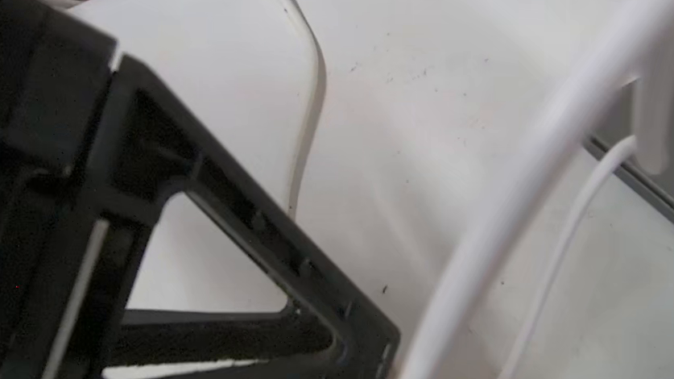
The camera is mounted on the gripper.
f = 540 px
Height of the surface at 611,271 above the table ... 0.0 cm.
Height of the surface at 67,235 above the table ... 14.2 cm.
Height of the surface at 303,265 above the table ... 11.0 cm.
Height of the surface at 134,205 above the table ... 13.8 cm.
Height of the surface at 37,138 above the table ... 15.3 cm.
